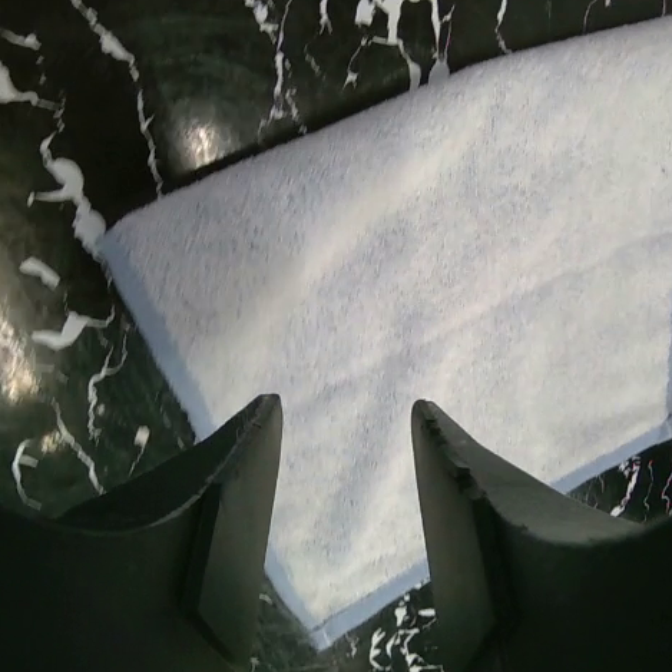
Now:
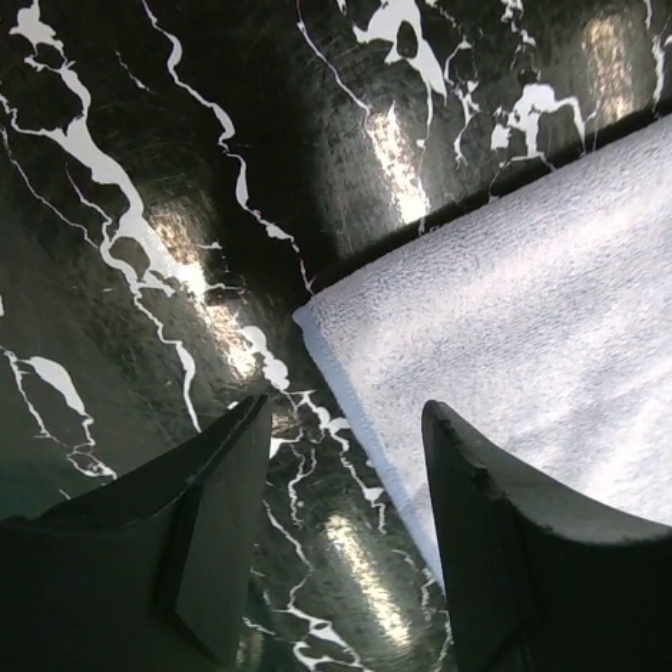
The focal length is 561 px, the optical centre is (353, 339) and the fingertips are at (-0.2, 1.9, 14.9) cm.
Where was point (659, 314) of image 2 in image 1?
[460, 261]
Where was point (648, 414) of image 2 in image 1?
[451, 363]
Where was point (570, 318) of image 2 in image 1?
[382, 257]
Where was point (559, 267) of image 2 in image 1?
[376, 204]
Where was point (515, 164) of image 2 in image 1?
[375, 46]
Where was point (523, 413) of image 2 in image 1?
[338, 358]
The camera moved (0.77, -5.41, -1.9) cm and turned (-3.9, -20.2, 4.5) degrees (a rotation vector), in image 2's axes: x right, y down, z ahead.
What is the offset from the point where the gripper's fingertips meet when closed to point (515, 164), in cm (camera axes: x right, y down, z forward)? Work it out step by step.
Same point in image 1: (375, 46)
Lens distortion: small
Corrected for the turn = (375, 46) rotated by (3.9, 20.2, -4.5) degrees = (561, -39)
Shift in y = -39 − 164 = -203 px
Pixels from centre = -39 − 339 = -378 px
Depth = (focal length × move down − pixels from centre × move ahead) ÷ shift = (561 × (-5.41) − (-378) × (-1.9)) ÷ (-203) = (-3035.01 − 718.2) ÷ (-203) = -3753.21 ÷ (-203) = 18.5 cm
Right of the camera = (x − centre x) × depth ÷ focal length = (515 − 353) × 18.5 ÷ 561 = 5.3 cm
Down from the camera = (y − centre y) × depth ÷ focal length = (164 − 339) × 18.5 ÷ 561 = -5.8 cm
Offset = (right, down, depth) − fingertips = (5.3, -5.8, 18.5) − (-0.2, 1.9, 14.9) = (5.5, -7.7, 3.6) cm
Would the fingertips close on that exact spot? no
